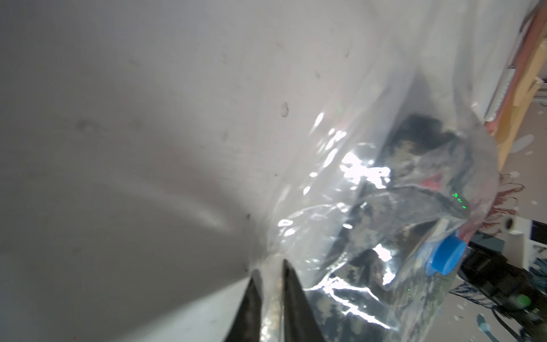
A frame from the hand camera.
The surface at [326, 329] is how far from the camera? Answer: About 15.4 cm from the camera.
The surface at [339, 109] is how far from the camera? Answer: About 9.6 cm from the camera.
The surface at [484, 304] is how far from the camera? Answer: About 60.9 cm from the camera.
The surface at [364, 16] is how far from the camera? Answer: About 9.0 cm from the camera.
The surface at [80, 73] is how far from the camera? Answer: About 4.5 cm from the camera.
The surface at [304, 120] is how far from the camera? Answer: About 8.7 cm from the camera.
